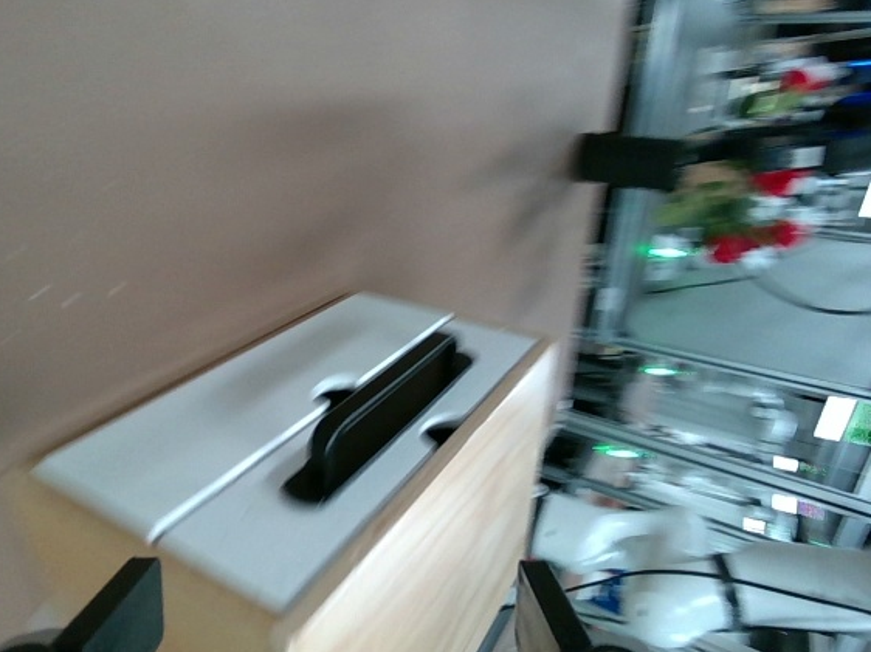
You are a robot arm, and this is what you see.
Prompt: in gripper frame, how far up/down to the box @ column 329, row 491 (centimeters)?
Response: Down by 3.0 cm

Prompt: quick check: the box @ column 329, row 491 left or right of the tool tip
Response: Left

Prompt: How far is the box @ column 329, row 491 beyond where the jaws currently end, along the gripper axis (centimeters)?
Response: 15.5 cm

